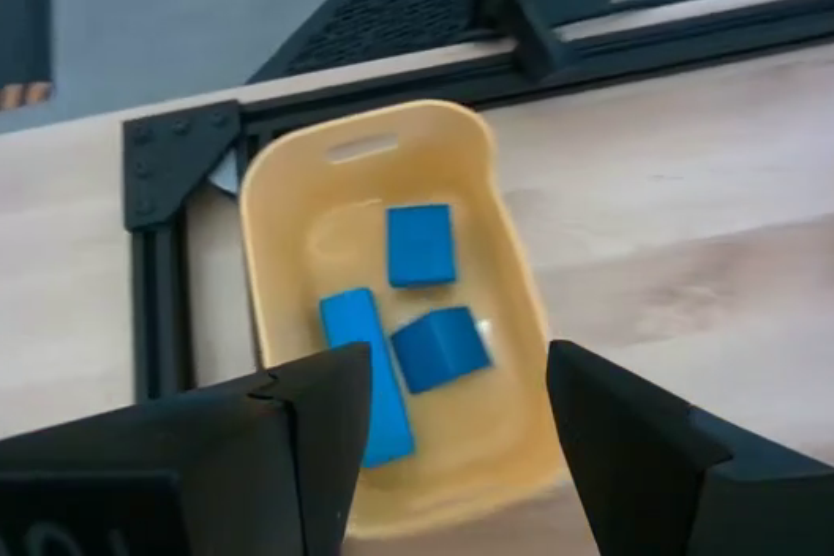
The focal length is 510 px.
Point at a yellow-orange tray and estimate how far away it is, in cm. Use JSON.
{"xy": [274, 225], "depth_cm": 22.7}
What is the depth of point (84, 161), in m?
0.284
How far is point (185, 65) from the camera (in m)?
1.296
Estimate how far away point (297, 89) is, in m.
0.291
